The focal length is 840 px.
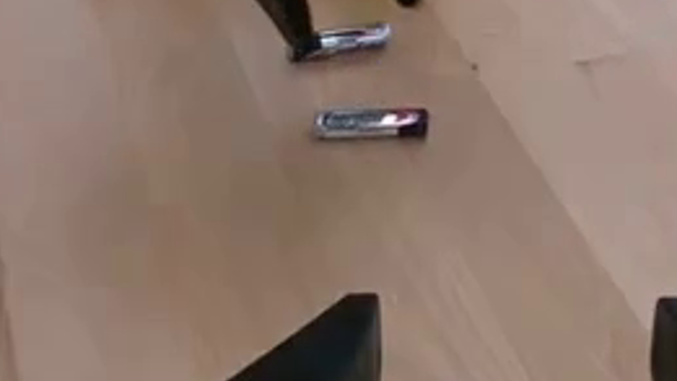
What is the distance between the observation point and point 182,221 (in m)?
0.278

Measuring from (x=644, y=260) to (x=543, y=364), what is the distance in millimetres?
61

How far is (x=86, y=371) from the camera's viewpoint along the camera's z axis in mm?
240

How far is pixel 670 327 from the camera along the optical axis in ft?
0.313

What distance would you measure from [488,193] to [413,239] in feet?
0.122

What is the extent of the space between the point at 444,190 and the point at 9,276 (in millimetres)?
142

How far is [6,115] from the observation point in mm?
302

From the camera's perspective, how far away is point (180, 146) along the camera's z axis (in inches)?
11.82

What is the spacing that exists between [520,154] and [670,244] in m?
0.065

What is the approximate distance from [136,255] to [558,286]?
0.446 feet

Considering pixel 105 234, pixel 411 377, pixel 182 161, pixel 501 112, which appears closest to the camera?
pixel 411 377

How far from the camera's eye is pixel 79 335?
248 millimetres

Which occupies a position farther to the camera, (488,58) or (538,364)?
(488,58)

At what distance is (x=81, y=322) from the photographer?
0.250 m

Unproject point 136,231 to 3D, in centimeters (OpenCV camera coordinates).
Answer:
(-6.3, 1.3, 27.4)

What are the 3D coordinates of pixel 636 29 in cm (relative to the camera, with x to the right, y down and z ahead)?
(14.0, -7.5, 37.6)

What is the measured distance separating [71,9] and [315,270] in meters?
0.156

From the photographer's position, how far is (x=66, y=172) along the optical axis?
0.943 ft

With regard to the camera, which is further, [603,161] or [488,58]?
[488,58]

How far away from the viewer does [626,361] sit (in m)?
0.255

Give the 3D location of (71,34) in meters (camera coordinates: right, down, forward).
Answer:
(-0.100, -0.060, 0.333)

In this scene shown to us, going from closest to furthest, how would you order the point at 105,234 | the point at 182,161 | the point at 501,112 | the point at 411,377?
the point at 411,377 < the point at 105,234 < the point at 182,161 < the point at 501,112

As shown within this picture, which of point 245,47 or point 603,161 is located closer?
point 603,161
